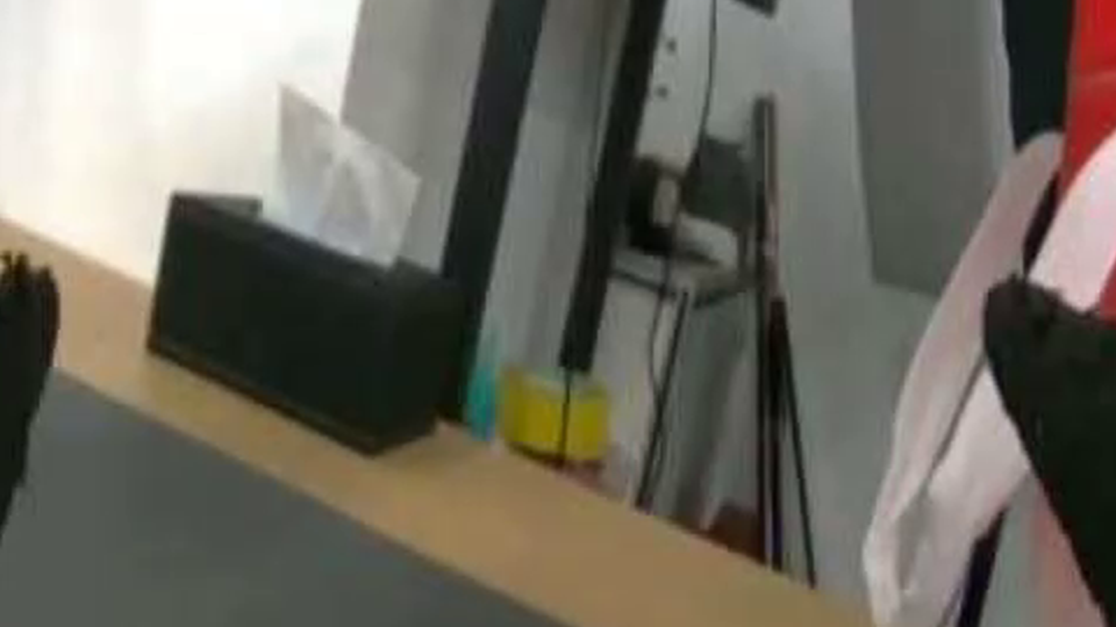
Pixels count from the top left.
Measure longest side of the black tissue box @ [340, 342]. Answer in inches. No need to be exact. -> 9
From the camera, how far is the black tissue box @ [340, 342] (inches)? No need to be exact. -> 32
